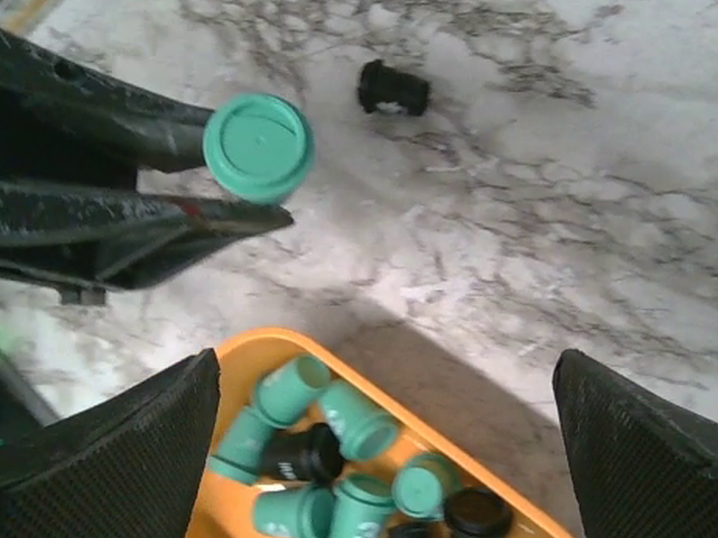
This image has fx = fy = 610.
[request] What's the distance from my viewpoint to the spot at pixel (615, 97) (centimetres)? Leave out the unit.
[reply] 37.3
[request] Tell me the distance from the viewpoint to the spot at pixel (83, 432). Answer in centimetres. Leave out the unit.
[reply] 9.6
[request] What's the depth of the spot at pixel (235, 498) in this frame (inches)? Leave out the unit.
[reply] 15.1
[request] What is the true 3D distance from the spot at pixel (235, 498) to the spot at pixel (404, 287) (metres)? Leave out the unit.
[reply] 0.169
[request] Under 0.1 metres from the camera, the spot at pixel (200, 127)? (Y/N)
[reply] N
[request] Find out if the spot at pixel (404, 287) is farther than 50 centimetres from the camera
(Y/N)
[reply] N
